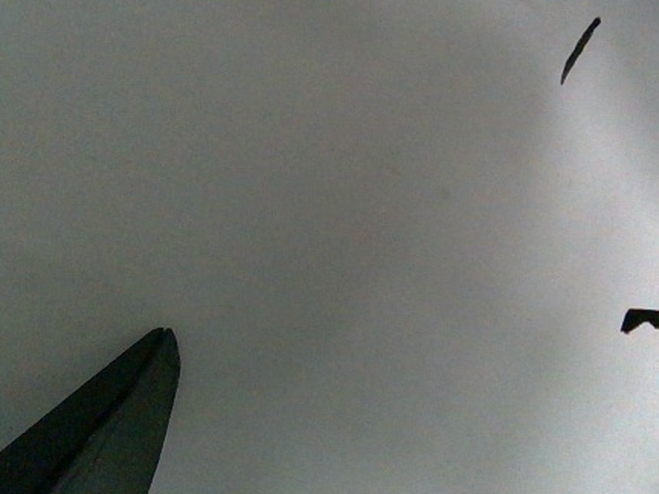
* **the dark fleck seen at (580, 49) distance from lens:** 16.6 cm
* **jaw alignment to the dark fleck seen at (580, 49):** right by 5.3 cm; up by 2.3 cm
